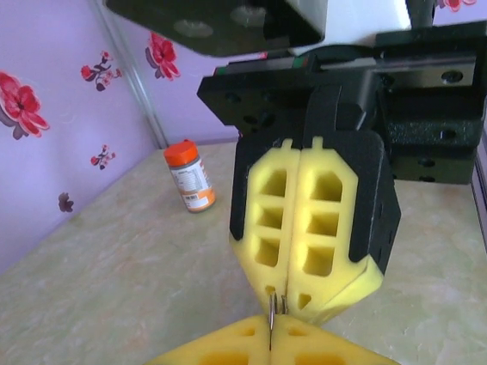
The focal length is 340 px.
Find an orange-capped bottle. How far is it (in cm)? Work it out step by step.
Position in the image: (185, 163)
Endpoints: (177, 143), (204, 209)
Apparent span = √((204 - 177)² + (209 - 143)²) = 71 px
Physical span ≈ 11.4 cm
Distance = focal length × physical span / apparent span = 340 × 11.4 / 71 = 54.6 cm
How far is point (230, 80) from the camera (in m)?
0.13
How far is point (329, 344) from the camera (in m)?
0.07
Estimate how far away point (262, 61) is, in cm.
13.0
